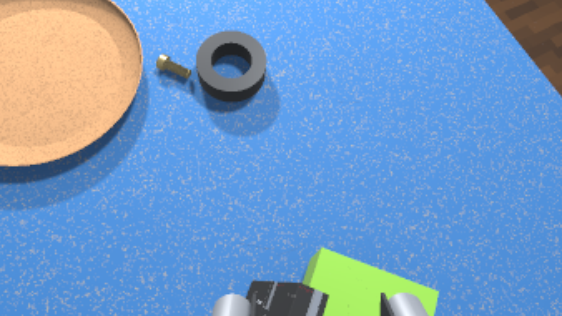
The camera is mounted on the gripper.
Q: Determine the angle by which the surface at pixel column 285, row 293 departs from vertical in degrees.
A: About 17°
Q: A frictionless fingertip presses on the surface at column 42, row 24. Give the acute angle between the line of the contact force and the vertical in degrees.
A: About 0°
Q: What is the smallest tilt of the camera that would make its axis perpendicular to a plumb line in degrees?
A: About 70°
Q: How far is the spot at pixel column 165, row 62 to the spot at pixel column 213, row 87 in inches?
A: About 1.9 in
